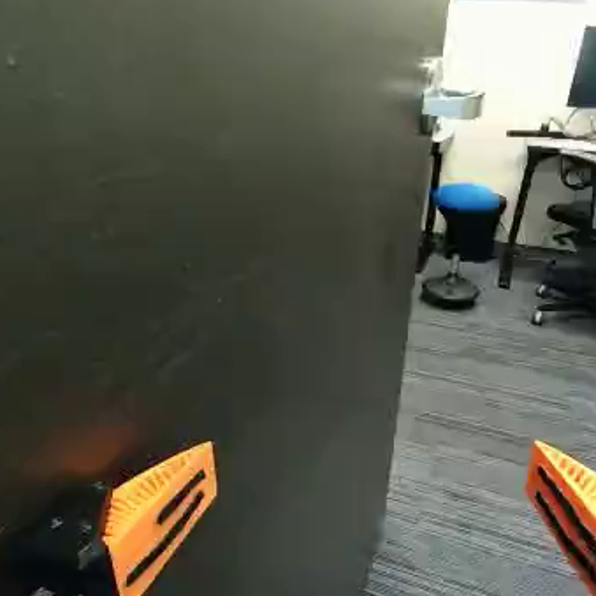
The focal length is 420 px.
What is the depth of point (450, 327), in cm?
208.5
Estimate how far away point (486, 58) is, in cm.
245.0
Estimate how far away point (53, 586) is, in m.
0.10
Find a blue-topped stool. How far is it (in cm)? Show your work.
Position in the image: (472, 208)
Edges: (456, 307), (471, 183)
Span in the image = √((471 - 456)² + (307 - 183)²) = 125 px
Real span ≈ 61.3 cm
Distance from the camera = focal length × real span / span in the image = 420 × 61.3 / 125 = 206.0 cm
